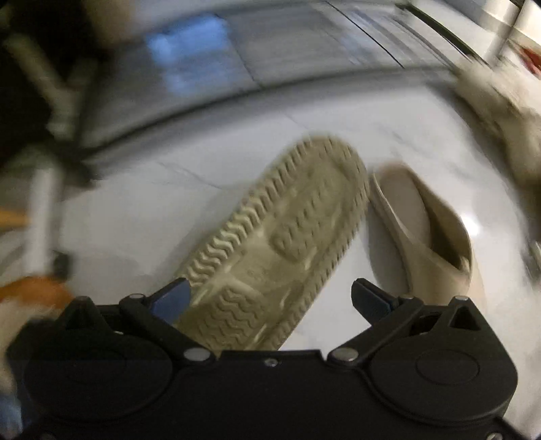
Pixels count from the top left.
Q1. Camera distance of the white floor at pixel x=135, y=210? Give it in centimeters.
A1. 27.1

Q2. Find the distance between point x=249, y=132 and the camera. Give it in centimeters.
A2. 30.1

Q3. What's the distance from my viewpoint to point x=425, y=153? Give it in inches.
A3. 11.2

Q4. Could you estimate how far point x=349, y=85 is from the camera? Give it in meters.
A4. 0.329

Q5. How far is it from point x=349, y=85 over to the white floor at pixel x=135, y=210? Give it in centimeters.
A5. 34.4

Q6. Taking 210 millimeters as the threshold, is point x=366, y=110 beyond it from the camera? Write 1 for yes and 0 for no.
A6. 1

